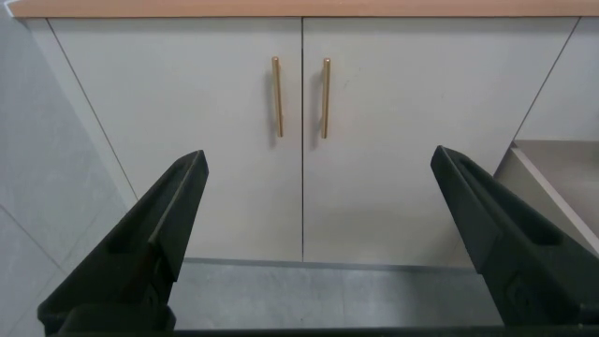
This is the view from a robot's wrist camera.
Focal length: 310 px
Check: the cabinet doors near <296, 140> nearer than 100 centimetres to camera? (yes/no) Yes.
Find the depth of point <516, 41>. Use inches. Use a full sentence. Point <516, 41> has a depth from the camera of 17.2 inches.
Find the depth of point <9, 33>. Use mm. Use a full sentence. In this image, the depth of point <9, 33> is roughly 446 millimetres.
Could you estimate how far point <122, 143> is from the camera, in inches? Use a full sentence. Point <122, 143> has a depth from the camera of 24.1 inches.
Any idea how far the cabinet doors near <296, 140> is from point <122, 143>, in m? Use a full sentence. A straight line from the cabinet doors near <296, 140> to point <122, 143> would be 0.359 metres long.
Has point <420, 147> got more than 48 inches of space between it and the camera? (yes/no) No.
